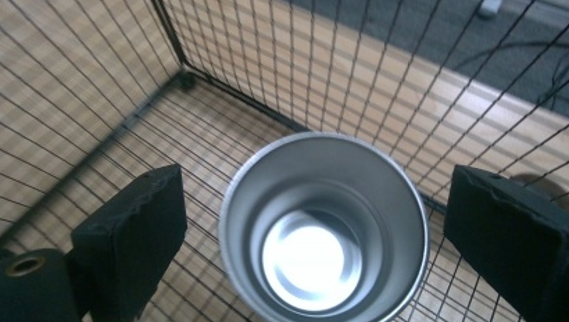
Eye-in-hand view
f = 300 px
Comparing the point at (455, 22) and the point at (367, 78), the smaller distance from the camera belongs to the point at (367, 78).
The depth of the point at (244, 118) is 0.25 meters.
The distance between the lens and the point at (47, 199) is 0.22 meters.
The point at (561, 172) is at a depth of 0.22 meters.
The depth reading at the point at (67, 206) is 0.22 meters.
